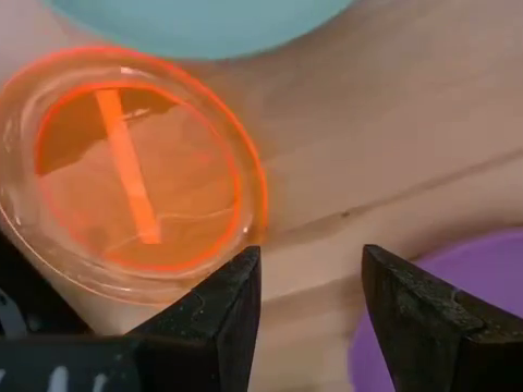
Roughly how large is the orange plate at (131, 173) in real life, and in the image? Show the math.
Physical size ≈ 15.0 cm
Edges: (49, 57), (193, 278)
Apparent size = √((193 − 49)² + (278 − 57)²) = 264 px
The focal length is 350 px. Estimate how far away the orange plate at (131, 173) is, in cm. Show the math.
Distance = focal length × physical size ÷ apparent size = 350 × 15.0 ÷ 264 = 19.9 cm
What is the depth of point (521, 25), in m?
0.162
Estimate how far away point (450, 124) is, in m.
0.186
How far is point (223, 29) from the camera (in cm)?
16.5
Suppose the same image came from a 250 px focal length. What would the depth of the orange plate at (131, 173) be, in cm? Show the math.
Distance = focal length × physical size ÷ apparent size = 250 × 15.0 ÷ 264 = 14.2 cm
